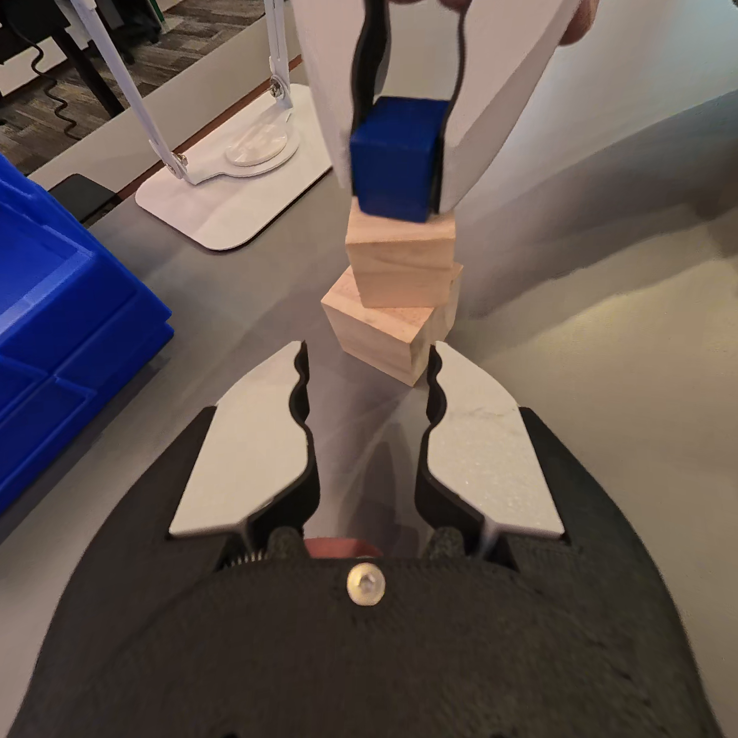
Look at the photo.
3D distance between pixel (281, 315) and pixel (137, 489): 6.4 in
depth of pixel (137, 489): 2.6 in
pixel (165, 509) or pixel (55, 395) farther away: pixel (55, 395)
